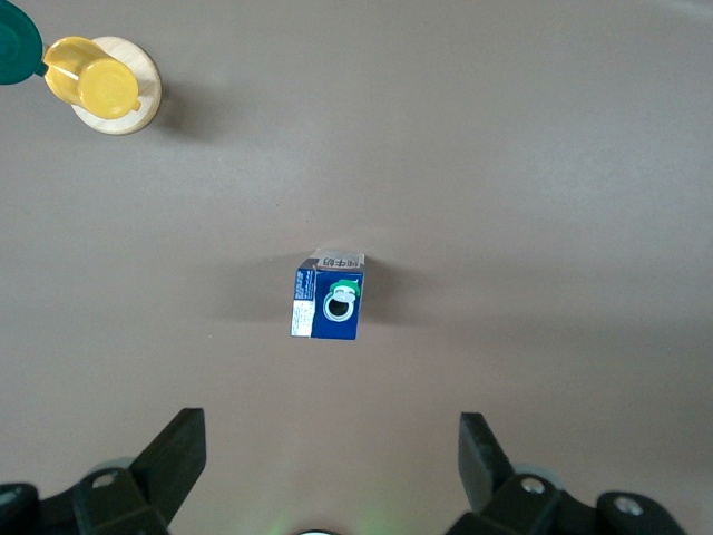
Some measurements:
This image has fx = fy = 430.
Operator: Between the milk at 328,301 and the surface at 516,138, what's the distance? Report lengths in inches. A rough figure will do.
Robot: 15 inches
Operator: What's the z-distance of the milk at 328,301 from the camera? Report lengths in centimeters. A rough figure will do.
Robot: 46 centimeters
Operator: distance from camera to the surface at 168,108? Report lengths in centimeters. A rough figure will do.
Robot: 62 centimeters
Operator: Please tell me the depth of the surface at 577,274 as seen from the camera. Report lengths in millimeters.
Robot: 645 millimeters
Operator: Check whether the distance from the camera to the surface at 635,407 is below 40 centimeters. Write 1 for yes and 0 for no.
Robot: 0
